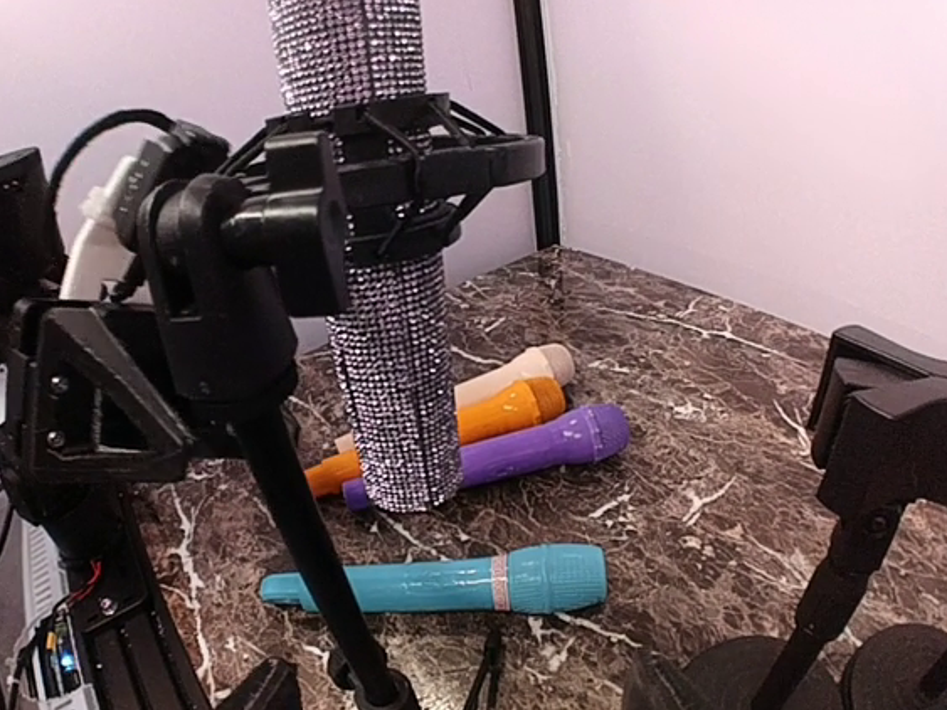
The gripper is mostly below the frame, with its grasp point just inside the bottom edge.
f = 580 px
Prompt: Left or right: where is the microphone located at (542, 579) relative to the jaws?
Response: Right.

Prompt: how much further forward from the gripper tips to the microphone located at (542, 579)
Response: 7.5 inches.

